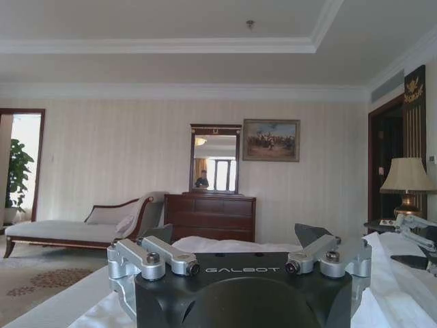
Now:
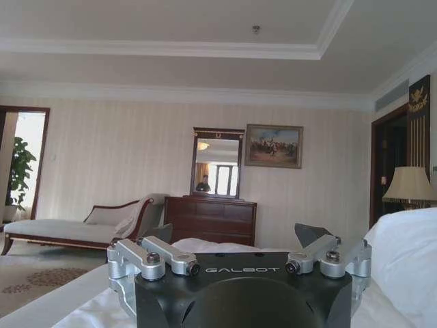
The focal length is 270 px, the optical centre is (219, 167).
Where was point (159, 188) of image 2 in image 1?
[158, 186]
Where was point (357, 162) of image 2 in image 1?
[354, 153]
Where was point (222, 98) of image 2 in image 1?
[218, 93]
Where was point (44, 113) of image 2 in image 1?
[39, 114]
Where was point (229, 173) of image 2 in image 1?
[228, 168]
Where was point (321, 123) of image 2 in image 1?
[317, 116]
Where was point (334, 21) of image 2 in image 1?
[328, 14]
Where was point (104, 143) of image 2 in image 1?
[102, 143]
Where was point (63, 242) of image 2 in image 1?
[65, 243]
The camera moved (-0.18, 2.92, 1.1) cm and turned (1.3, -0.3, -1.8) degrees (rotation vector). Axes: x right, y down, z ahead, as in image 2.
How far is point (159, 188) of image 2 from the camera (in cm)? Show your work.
Same point in image 1: (158, 186)
Lens distortion: small
Without the rotation = (158, 186) rotated by (-1.3, 0.3, 1.8) degrees = (159, 190)
Disparity in y = 190 − 188 = 2 px, too small to triangulate
Depth by eye ≈ 395.6 cm
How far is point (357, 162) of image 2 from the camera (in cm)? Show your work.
Same point in image 1: (354, 153)
Lens distortion: small
Without the rotation = (354, 153) rotated by (-1.3, 0.3, 1.8) degrees = (356, 163)
Disparity in x = 356 − 357 = -1 px, too small to triangulate
Depth by eye ≈ 378.1 cm
